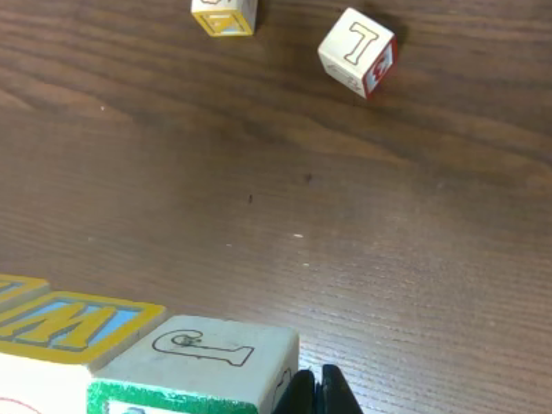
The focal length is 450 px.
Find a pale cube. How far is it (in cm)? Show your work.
Location: (359, 48)
Opposite edges: (338, 81), (377, 23)
Size in pixels = √((377 - 338)² + (81 - 23)²) = 70 px
Real size ≈ 3.5 cm
Depth = focal length · real size / size in pixels = 450 · 3.5 / 70 = 22.5 cm
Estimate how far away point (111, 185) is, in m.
0.298
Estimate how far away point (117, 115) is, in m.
0.301
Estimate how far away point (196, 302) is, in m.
0.277
